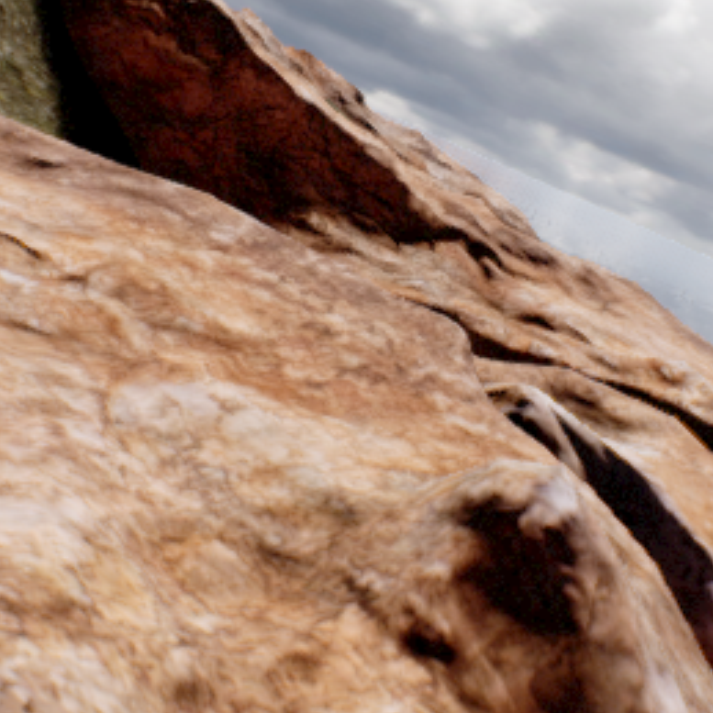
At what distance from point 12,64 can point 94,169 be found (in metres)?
12.5

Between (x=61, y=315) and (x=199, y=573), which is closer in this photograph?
(x=199, y=573)

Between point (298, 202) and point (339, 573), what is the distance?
2802 cm

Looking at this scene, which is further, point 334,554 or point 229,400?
point 229,400

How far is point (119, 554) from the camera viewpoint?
1359 cm

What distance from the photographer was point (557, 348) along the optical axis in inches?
1508

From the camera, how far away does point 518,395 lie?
2378 cm

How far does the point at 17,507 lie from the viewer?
12787mm

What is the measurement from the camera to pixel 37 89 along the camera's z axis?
121ft

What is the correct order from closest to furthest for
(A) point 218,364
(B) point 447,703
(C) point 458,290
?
(B) point 447,703, (A) point 218,364, (C) point 458,290

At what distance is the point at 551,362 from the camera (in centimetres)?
3663

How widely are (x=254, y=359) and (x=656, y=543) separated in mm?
10902

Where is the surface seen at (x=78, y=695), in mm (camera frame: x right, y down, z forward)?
(-2903, 3389, 10229)

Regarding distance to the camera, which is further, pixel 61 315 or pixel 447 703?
pixel 61 315

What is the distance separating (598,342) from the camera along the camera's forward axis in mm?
43576

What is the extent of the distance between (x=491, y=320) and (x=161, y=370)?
21.1 metres

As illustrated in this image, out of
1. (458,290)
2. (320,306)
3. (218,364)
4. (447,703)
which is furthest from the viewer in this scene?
(458,290)

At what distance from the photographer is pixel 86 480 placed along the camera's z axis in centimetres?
1475

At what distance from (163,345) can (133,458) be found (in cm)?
512

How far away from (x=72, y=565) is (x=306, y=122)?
32037mm

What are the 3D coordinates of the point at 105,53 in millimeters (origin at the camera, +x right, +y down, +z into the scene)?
(-12110, -14639, 40545)

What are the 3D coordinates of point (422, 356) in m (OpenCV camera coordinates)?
(1.81, -0.18, 24.47)

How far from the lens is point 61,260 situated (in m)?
22.2
